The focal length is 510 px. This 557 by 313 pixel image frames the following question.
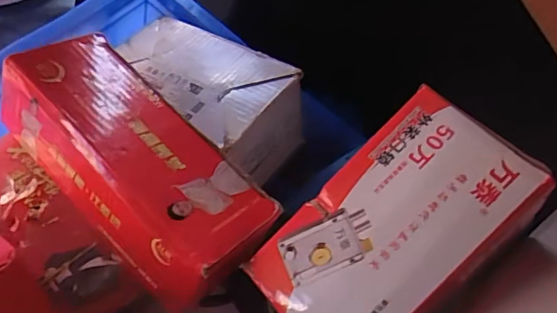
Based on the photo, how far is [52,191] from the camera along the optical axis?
0.977 ft

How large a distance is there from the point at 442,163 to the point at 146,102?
0.167 metres

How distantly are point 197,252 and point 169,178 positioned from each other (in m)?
0.046

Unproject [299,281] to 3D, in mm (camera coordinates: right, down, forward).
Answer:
(9, 58, 238)

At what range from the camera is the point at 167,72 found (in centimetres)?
34.8

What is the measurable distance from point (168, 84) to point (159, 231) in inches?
5.05

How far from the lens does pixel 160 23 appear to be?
38.6 cm

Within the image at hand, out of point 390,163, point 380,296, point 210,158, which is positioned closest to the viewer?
point 380,296

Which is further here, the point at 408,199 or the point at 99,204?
the point at 99,204

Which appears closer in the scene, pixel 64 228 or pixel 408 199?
pixel 408 199

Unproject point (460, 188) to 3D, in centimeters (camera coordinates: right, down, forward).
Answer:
(8.1, 1.4, 23.2)

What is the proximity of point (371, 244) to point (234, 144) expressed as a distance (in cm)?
11.0

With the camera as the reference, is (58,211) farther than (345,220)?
Yes

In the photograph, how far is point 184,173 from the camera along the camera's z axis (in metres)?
0.270

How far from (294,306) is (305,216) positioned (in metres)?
0.044

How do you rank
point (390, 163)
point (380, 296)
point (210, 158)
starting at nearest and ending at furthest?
1. point (380, 296)
2. point (390, 163)
3. point (210, 158)

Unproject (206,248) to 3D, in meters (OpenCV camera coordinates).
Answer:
(-0.034, 0.044, 0.241)

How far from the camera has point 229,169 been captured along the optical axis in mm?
285

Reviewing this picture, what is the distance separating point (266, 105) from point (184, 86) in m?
0.059

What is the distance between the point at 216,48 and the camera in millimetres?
365

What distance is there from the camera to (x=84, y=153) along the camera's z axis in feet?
0.846

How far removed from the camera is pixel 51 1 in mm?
509

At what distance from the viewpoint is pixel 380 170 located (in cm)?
24.8
